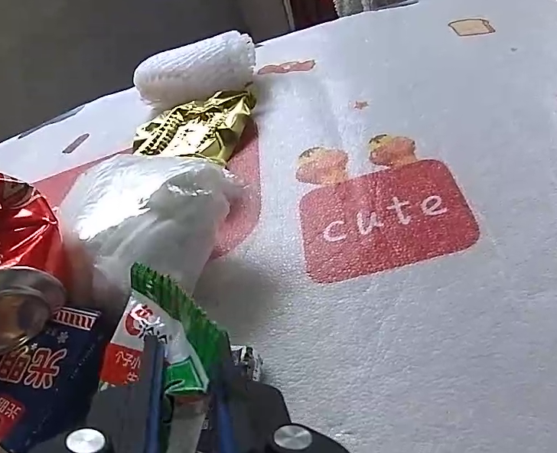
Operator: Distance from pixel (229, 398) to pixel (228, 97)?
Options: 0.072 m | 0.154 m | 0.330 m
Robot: 0.330 m
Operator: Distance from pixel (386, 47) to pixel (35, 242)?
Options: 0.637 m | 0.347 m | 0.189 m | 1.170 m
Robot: 0.347 m
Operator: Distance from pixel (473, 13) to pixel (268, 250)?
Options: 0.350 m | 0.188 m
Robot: 0.350 m
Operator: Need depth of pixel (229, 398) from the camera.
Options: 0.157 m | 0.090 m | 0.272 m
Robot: 0.090 m
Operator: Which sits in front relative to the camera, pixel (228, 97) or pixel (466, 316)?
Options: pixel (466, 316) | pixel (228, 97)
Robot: pixel (466, 316)
